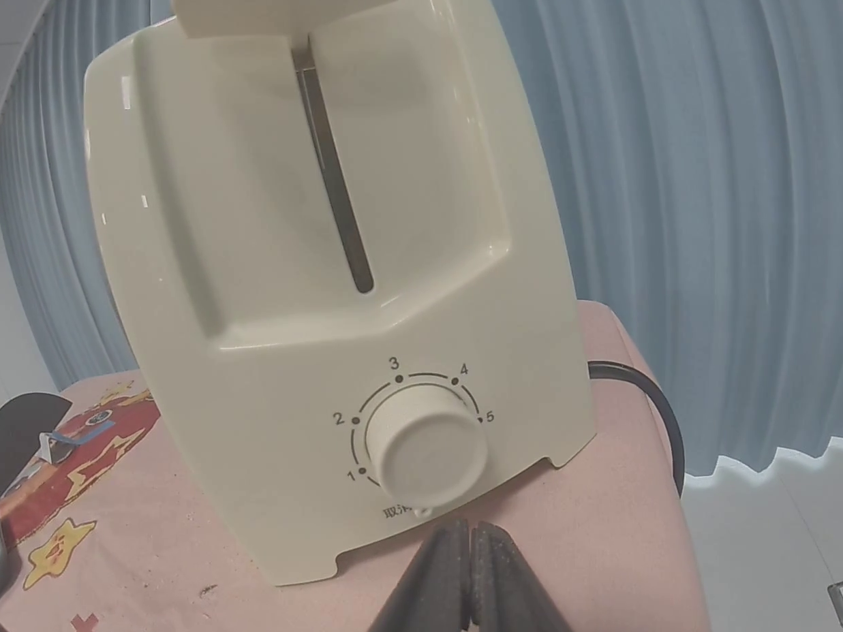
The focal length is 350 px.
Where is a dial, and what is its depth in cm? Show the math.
Location: (431, 455)
Opposite edges: (372, 471), (480, 424)
Span in the image = √((480 − 372)² + (471 − 424)²) = 118 px
Actual span ≈ 2.8 cm
Distance from the camera = focal length × actual span / span in the image = 350 × 2.8 / 118 = 8.3 cm
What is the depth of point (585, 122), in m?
0.643
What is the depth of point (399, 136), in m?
0.078
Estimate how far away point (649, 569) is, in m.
0.078
